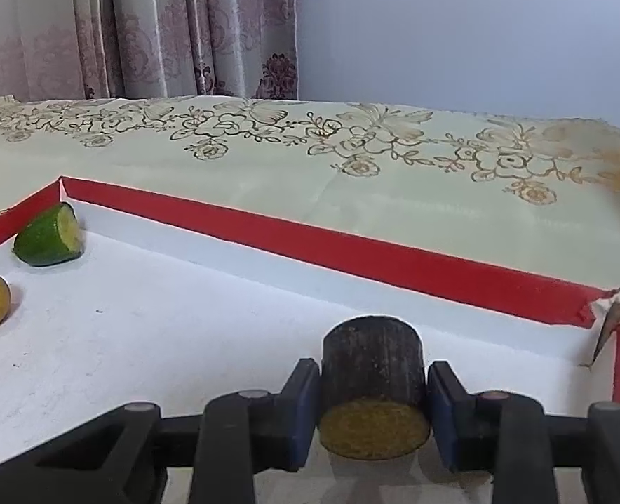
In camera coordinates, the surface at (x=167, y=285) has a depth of 10 inches.
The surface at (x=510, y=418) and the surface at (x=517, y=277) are 5 inches apart.
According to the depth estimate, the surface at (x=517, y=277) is 8 inches from the camera.
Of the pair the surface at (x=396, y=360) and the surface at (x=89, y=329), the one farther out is the surface at (x=89, y=329).
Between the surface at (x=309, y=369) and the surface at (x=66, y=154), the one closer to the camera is the surface at (x=309, y=369).
